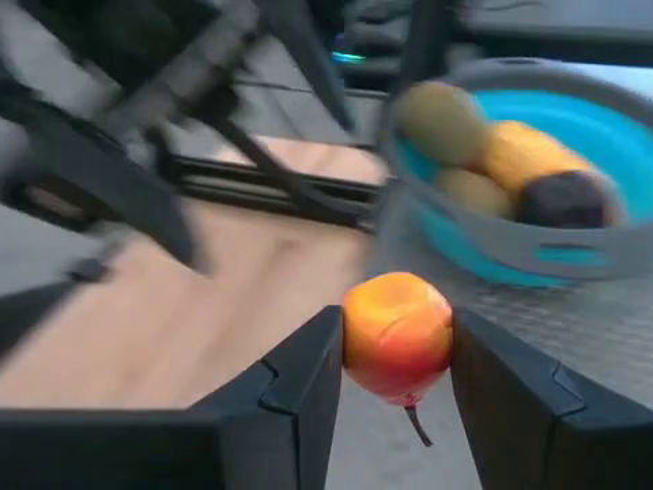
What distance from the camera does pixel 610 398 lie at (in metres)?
0.06

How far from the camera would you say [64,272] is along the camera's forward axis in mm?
572

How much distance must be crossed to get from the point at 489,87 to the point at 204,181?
1.448 ft

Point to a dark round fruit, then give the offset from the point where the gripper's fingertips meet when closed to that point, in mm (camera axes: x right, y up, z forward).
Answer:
[563, 198], offset (120, 47, 139)

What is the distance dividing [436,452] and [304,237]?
1.222ft

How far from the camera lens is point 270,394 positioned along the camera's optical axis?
6.4 centimetres

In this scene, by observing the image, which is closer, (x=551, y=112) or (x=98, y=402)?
(x=551, y=112)

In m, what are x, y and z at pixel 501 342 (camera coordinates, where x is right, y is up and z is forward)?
(0.033, -0.018, 0.081)

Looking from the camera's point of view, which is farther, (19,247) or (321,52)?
(19,247)

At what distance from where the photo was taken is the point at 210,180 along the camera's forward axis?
664mm

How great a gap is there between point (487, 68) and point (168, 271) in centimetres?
42.3

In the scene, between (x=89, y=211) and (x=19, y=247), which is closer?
(x=89, y=211)

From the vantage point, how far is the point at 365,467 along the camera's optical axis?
0.771ft

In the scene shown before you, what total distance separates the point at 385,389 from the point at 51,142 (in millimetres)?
152

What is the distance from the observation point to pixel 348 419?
252 millimetres

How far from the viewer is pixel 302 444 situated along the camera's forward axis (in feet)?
0.21

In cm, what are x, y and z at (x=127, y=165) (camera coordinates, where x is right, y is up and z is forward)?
(-7.5, 3.0, 17.4)

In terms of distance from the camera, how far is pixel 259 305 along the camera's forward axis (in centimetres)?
50.0

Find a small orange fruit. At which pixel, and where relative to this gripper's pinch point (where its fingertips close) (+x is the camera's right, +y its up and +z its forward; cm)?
(396, 334), offset (-0.5, 0.1, -1.7)
